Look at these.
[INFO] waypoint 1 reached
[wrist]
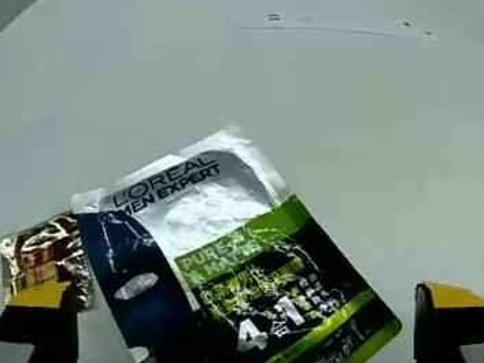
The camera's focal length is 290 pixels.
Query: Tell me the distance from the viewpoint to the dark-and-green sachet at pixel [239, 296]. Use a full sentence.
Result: The camera sees the dark-and-green sachet at pixel [239, 296] at a depth of 130 mm.
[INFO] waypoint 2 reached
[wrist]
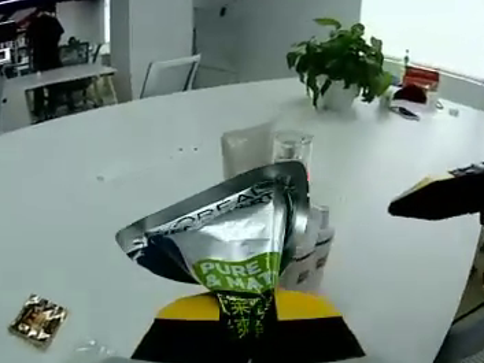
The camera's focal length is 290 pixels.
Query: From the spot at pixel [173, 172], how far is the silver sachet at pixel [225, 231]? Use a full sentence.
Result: Measured point to point, the spot at pixel [173, 172] and the silver sachet at pixel [225, 231] are 456 mm apart.
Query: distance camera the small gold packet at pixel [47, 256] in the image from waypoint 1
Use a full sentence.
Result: The small gold packet at pixel [47, 256] in the image from waypoint 1 has a depth from the camera of 138 mm.
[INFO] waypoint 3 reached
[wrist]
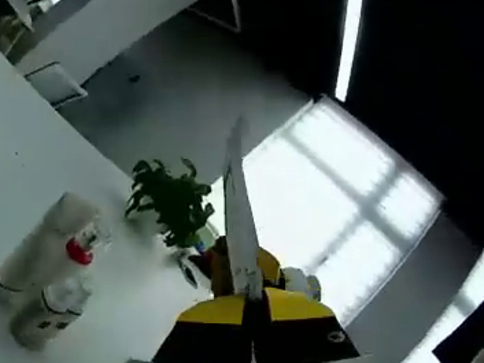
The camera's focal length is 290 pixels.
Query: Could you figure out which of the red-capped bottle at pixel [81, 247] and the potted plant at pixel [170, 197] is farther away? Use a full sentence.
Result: For the red-capped bottle at pixel [81, 247] versus the potted plant at pixel [170, 197], the deeper object is the potted plant.
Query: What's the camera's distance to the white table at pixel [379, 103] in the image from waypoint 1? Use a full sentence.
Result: The white table at pixel [379, 103] in the image from waypoint 1 is at a depth of 214 mm.
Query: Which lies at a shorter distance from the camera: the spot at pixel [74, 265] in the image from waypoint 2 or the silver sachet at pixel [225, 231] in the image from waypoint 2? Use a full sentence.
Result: Looking at the spot at pixel [74, 265] in the image from waypoint 2 and the silver sachet at pixel [225, 231] in the image from waypoint 2, the camera sits closer to the silver sachet at pixel [225, 231] in the image from waypoint 2.
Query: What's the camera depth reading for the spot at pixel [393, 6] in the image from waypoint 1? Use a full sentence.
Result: In camera coordinates, the spot at pixel [393, 6] in the image from waypoint 1 has a depth of 362 mm.
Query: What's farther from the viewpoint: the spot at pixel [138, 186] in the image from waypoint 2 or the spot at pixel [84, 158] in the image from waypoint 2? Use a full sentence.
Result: Of the spot at pixel [138, 186] in the image from waypoint 2 and the spot at pixel [84, 158] in the image from waypoint 2, the camera is farther from the spot at pixel [84, 158] in the image from waypoint 2.
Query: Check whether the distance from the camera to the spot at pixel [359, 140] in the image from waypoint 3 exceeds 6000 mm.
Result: no
